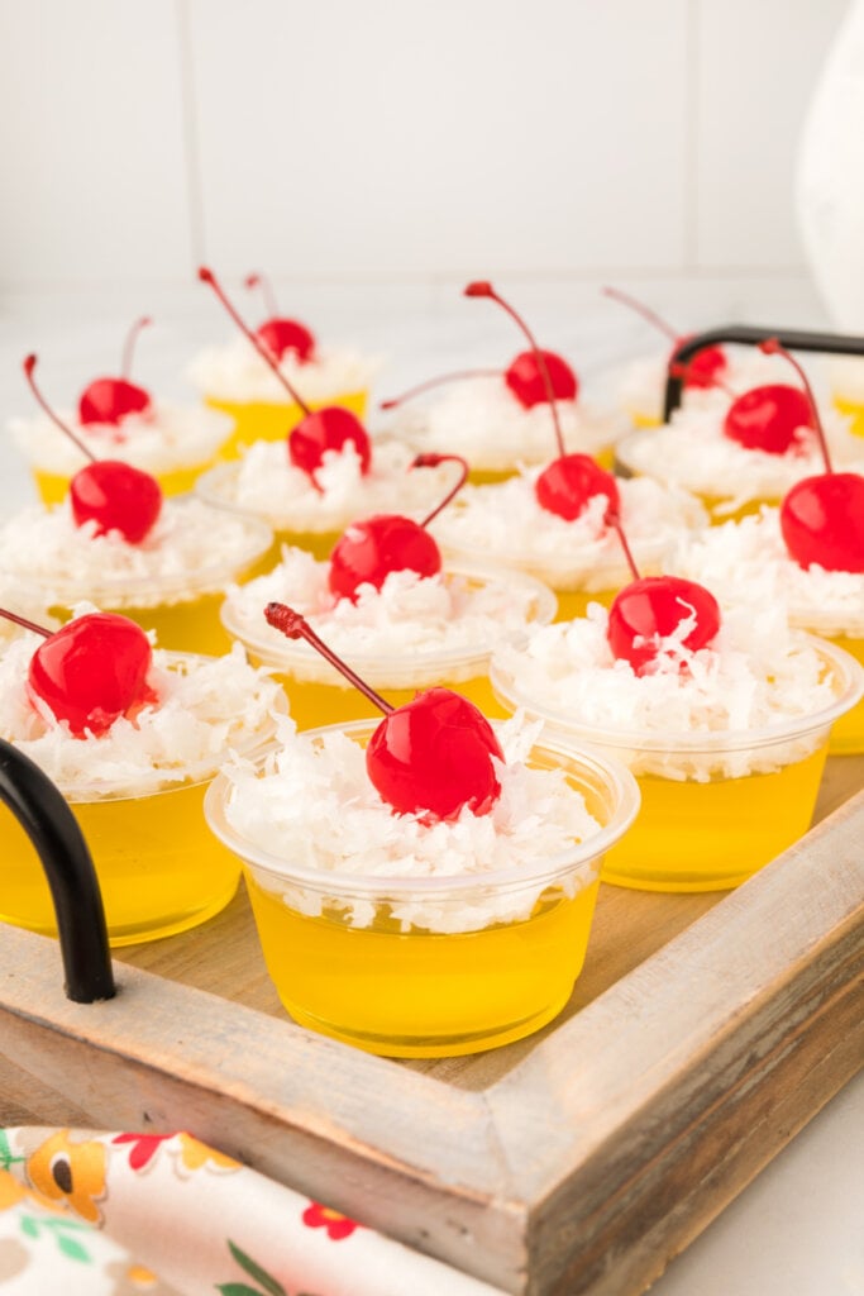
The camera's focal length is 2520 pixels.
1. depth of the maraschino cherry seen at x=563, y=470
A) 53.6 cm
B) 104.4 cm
A
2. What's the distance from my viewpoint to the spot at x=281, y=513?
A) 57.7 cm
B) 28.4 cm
A
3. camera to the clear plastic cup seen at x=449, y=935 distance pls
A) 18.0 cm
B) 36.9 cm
B
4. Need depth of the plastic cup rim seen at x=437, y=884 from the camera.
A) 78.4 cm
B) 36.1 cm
B
